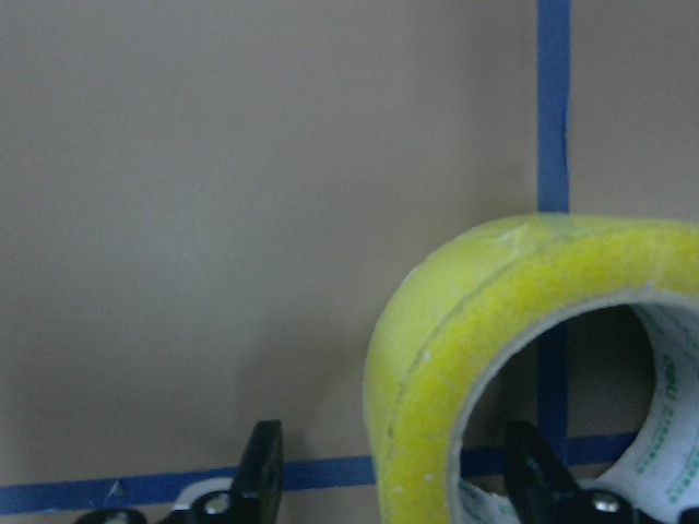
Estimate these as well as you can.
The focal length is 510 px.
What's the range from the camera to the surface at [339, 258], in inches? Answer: 6.1 inches or so.
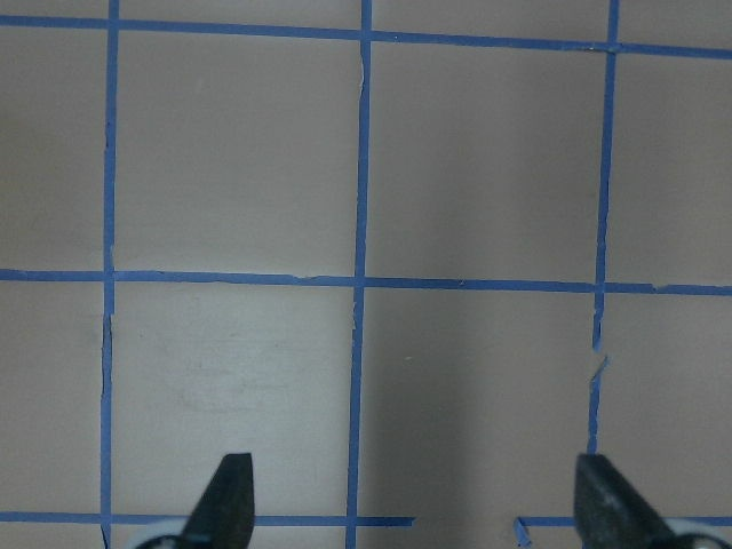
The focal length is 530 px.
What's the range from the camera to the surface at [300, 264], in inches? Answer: 20.2 inches or so.
